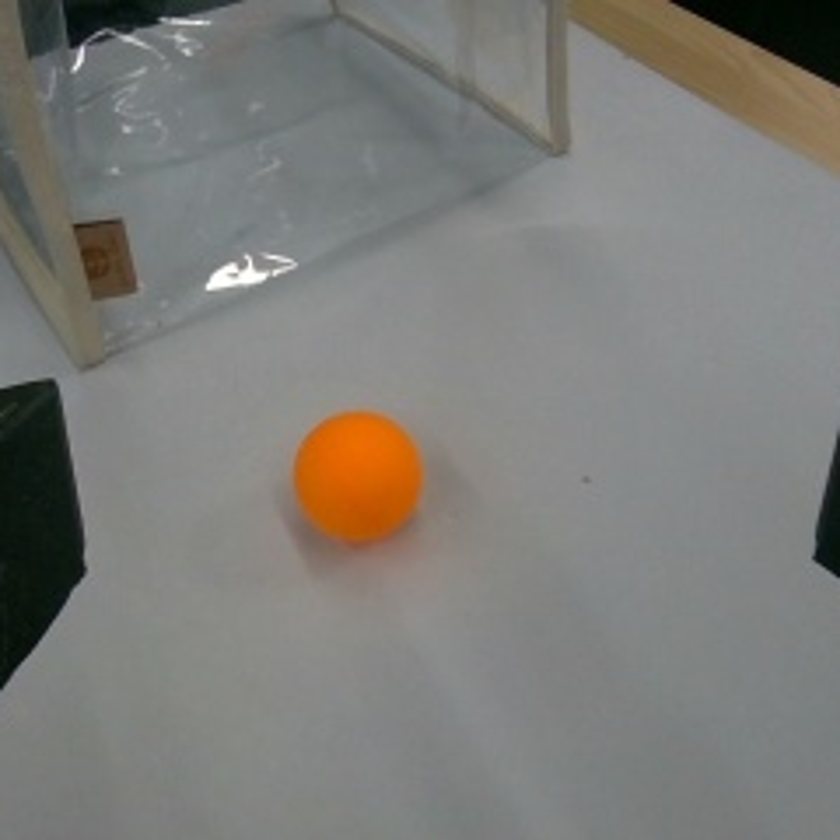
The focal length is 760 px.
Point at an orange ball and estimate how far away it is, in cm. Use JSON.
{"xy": [355, 467], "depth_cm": 22.2}
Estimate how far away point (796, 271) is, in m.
0.313
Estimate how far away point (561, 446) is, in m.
0.265
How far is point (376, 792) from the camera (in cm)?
20.0
